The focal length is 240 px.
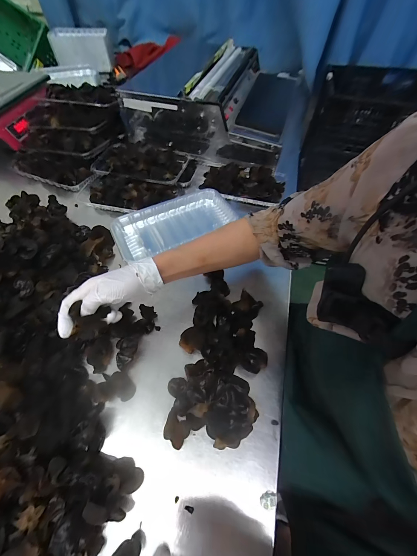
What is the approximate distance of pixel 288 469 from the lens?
0.296m

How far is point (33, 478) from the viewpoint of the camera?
252 millimetres

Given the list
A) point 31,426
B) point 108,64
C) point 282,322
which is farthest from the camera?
point 108,64

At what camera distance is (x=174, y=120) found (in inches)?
24.40

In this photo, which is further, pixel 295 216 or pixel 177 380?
pixel 177 380

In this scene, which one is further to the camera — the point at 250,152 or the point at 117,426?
the point at 250,152

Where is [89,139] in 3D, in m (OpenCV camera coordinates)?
(-0.298, -0.347, 0.592)

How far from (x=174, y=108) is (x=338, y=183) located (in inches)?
19.49

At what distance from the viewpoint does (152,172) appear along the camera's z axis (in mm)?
566

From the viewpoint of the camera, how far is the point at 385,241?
0.676 feet

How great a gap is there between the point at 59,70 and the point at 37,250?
0.891 metres

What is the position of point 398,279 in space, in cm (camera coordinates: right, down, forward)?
(16.1, 0.2, 20.0)

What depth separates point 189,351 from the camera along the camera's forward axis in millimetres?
372

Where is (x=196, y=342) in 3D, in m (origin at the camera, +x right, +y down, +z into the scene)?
(-0.019, 0.101, 0.370)

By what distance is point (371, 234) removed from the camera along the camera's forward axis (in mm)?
223

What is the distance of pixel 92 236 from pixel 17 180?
1.262ft

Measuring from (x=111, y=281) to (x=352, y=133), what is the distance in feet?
3.162

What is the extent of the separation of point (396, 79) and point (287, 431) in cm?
123.9

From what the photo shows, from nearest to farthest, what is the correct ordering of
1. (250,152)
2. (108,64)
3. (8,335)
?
(8,335) < (250,152) < (108,64)

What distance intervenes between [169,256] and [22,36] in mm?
1563

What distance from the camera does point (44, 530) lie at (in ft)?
0.774

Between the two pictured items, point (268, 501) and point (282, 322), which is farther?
point (282, 322)

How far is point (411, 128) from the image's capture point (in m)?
0.181
